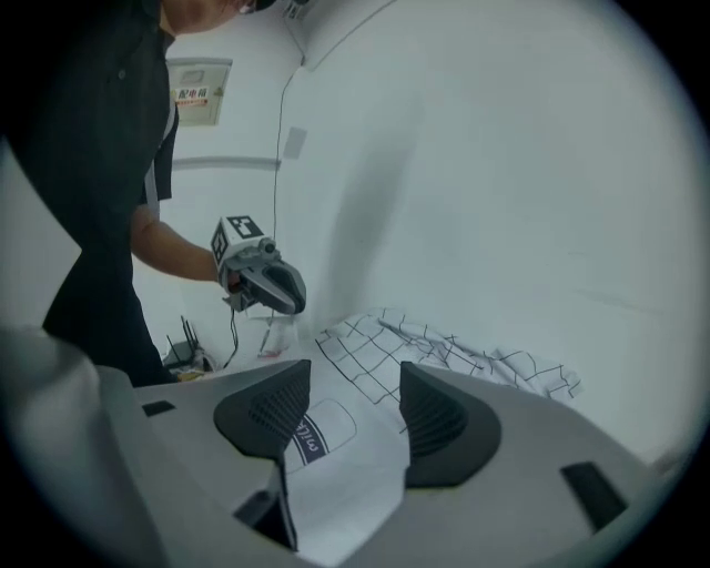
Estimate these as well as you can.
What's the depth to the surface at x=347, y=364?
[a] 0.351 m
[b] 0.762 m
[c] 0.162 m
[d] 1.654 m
a
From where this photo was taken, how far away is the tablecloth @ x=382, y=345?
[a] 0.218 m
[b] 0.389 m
b
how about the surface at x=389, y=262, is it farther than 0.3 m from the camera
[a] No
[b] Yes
b
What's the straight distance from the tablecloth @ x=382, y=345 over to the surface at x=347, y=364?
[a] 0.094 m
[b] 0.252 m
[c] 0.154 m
a
